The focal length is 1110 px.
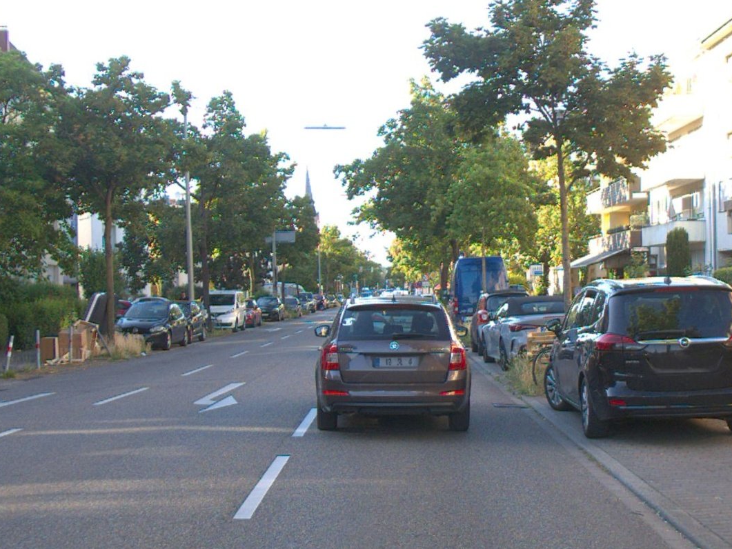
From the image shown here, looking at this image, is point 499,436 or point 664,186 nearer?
point 499,436

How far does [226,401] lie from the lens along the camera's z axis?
623 inches

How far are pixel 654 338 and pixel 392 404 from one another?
8.93 ft

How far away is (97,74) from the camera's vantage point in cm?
3060

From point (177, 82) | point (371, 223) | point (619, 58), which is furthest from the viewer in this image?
point (371, 223)

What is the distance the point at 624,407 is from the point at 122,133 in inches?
932

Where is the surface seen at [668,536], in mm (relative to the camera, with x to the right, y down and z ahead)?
(1936, 1599, 7017)

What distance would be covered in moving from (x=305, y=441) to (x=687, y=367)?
155 inches

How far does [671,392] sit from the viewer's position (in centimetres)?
1100

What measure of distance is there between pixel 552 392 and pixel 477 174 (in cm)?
1904

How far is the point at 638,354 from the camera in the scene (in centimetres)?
1106

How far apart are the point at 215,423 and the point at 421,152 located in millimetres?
39394

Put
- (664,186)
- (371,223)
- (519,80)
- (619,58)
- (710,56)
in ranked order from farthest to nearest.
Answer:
(371,223) → (664,186) → (710,56) → (519,80) → (619,58)

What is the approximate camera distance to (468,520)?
7.52m

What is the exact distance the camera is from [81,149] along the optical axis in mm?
30096

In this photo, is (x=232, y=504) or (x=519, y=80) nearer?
(x=232, y=504)

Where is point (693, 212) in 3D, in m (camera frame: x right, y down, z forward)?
(15.67, -2.85, 52.66)

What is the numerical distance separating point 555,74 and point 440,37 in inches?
79.1

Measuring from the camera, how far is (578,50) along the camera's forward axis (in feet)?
62.6

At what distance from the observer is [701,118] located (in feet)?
165

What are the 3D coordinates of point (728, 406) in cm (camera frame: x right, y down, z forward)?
(362, 126, 1097)

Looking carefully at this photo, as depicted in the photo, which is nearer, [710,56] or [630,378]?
[630,378]

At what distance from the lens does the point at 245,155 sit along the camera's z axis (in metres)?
49.9
